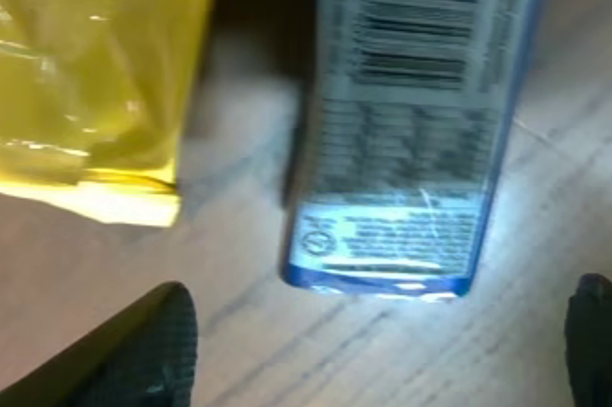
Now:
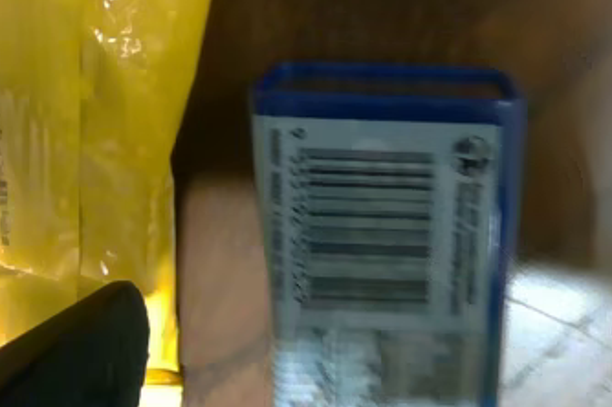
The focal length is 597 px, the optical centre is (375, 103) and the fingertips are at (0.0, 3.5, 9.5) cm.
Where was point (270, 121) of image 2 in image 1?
out of view
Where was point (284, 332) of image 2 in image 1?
[332, 107]
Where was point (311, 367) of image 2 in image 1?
[350, 141]
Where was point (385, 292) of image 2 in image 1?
[428, 70]
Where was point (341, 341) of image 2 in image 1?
[382, 117]
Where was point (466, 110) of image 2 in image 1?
out of view
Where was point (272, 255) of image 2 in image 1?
[330, 32]
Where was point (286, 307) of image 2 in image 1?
[338, 81]
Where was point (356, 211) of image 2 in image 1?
out of view
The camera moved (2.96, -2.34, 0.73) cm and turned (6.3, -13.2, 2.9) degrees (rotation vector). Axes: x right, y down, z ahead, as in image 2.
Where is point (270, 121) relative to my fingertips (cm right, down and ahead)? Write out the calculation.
Match in image 1: out of view, so can't triangulate
Estimated depth ~ 8.2 cm
Right of the camera = (x - centre x) * depth / focal length = (270 - 375) * 8.2 / 597 = -1.4 cm
Down from the camera = (y - centre y) * depth / focal length = (121 - 103) * 8.2 / 597 = 0.2 cm
Offset = (right, down, depth) - fingertips = (-1.4, 0.2, 8.2) - (0.0, 3.5, 9.5) = (-1.4, -3.3, -1.3) cm
Between the fingers? no
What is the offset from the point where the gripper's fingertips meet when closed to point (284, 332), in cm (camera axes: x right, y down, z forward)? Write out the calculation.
Match in image 1: (332, 107)
Lens distortion: small
Corrected for the turn = (332, 107) rotated by (-6.3, 13.2, -2.9) degrees = (473, 172)
Disparity in x = 473 - 284 = 189 px
Pixels from centre = 473 - 375 = 98 px
Depth = (focal length * move right - pixels from centre * move ahead) / disparity = (597 * 2.96 - 98 * 0.73) / 189 = (1767.12 - 71.54) / 189 = 1695.58 / 189 = 9.0 cm
Right of the camera = (x - centre x) * depth / focal length = (284 - 375) * 9.0 / 597 = -1.4 cm
Down from the camera = (y - centre y) * depth / focal length = (332 - 103) * 9.0 / 597 = 3.5 cm
Offset = (right, down, depth) - fingertips = (-1.4, 3.5, 9.0) - (0.0, 3.5, 9.5) = (-1.4, 0.0, -0.5) cm
Between the fingers? yes
